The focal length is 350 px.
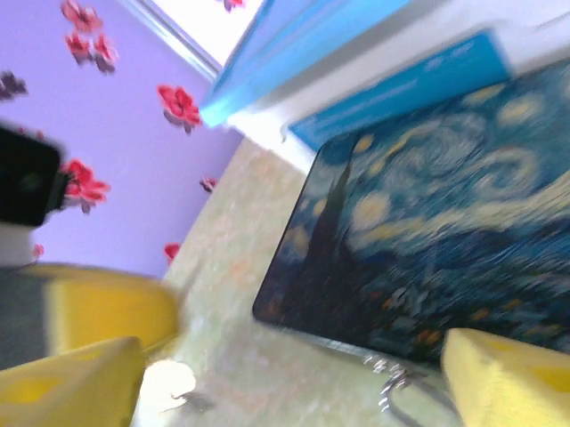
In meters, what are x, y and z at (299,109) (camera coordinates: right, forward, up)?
(0.011, 0.300, 0.090)

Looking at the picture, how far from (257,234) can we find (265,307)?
25.0 cm

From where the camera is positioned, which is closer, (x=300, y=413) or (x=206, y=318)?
(x=300, y=413)

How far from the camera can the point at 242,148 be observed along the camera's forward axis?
761 mm

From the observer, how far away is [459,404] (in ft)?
0.288

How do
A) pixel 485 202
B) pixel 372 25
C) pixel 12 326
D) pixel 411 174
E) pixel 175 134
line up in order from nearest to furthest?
pixel 12 326 → pixel 485 202 → pixel 372 25 → pixel 411 174 → pixel 175 134

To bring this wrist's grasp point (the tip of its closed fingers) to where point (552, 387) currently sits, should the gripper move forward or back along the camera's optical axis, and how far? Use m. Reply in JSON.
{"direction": "back", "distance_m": 0.029}

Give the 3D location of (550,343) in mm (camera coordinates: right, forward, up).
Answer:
(97, 126, -48)

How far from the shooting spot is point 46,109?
0.638m

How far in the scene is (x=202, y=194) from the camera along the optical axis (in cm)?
81.4

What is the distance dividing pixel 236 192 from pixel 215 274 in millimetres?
178

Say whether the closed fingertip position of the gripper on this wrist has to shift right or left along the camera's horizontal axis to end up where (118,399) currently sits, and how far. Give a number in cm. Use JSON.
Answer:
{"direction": "left", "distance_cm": 4.2}

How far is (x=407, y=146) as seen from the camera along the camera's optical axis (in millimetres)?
243

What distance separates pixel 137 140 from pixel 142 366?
722 millimetres

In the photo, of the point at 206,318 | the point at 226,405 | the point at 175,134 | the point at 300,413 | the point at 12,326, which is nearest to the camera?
the point at 12,326

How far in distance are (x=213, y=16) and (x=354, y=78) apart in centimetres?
57.0

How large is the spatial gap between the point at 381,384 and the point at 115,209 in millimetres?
628

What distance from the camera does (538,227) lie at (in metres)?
0.151

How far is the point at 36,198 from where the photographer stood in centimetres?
15.8

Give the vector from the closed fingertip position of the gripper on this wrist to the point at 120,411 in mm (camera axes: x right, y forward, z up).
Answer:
(-42, -10, -11)

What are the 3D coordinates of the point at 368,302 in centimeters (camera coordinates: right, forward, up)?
(4.6, 19.6, -5.0)

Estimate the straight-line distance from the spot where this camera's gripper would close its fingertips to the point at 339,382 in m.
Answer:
0.215

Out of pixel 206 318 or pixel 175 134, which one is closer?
pixel 206 318

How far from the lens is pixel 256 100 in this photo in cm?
29.4

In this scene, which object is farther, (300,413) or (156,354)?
(300,413)

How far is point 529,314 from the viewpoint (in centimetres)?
13.6

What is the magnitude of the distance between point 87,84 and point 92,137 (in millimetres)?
106
